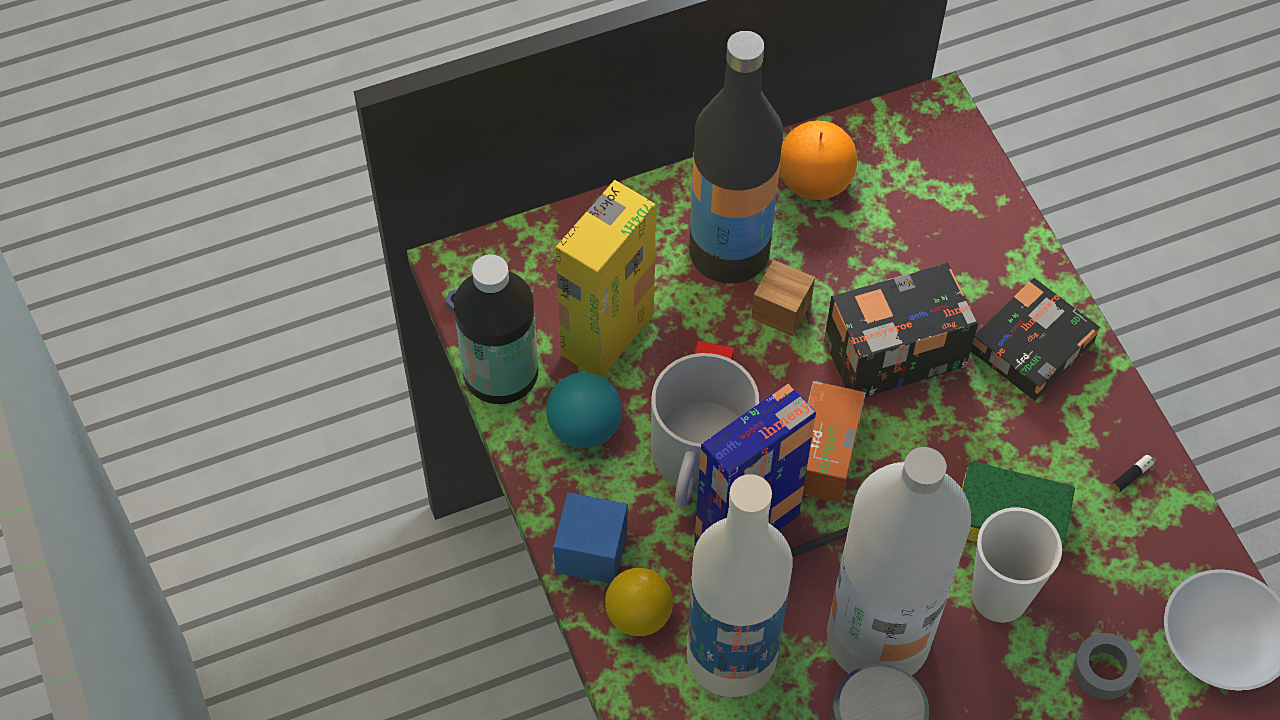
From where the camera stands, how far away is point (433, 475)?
243.3cm

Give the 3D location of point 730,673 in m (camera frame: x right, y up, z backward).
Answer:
(0.073, -0.253, -1.663)

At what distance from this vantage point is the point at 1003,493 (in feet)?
5.804

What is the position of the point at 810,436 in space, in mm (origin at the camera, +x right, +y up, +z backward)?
(138, -62, -1663)

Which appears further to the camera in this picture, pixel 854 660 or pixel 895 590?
pixel 854 660

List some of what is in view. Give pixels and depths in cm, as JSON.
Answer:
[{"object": "ball", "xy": [639, 601], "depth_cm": 169.1}, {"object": "box", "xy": [606, 278], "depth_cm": 173.2}]

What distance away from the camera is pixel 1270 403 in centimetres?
262.1

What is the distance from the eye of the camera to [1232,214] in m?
2.769

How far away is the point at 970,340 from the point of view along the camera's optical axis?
5.990 feet

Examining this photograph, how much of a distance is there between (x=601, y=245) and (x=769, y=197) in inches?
7.21

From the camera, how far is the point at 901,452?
71.83 inches

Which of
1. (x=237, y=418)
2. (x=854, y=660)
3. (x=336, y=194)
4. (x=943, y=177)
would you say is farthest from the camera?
(x=336, y=194)

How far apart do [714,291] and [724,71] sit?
0.227 metres

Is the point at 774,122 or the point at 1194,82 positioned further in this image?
the point at 1194,82

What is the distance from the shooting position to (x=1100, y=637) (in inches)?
67.56

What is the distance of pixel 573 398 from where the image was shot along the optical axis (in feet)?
5.825

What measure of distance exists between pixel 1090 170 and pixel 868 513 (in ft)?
4.629

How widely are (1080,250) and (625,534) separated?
1.175 metres
